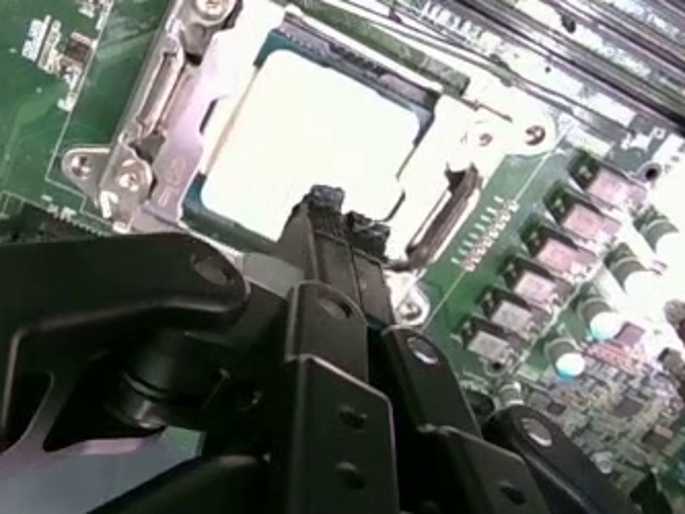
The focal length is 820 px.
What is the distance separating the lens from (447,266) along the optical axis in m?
0.22

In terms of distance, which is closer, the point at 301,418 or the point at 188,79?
the point at 301,418

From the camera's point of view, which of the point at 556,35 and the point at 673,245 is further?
the point at 673,245

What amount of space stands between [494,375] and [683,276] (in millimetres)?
56

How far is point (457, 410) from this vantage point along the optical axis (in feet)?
0.36

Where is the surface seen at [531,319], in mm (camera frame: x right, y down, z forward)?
(51, 17, 227)

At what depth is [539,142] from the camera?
201 mm

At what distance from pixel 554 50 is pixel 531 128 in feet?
0.06

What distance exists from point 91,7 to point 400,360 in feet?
0.37

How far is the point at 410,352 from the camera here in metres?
0.12

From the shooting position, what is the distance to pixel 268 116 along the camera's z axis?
186mm

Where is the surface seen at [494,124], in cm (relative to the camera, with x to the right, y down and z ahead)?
(3.5, -3.0, 19.6)

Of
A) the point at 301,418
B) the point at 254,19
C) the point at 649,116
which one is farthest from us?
the point at 649,116

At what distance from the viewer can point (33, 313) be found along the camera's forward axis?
0.277 feet

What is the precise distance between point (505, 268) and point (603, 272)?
0.03 m

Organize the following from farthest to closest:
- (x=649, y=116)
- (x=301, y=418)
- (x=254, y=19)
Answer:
(x=649, y=116) > (x=254, y=19) > (x=301, y=418)

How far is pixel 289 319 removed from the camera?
0.363ft

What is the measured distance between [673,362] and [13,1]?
0.20 metres

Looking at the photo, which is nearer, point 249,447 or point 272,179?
point 249,447

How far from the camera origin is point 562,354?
0.23 metres

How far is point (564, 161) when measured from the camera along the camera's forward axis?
0.675 ft

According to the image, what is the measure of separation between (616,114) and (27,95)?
0.452ft

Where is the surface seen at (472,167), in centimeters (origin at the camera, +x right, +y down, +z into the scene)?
(3.0, -2.1, 20.0)
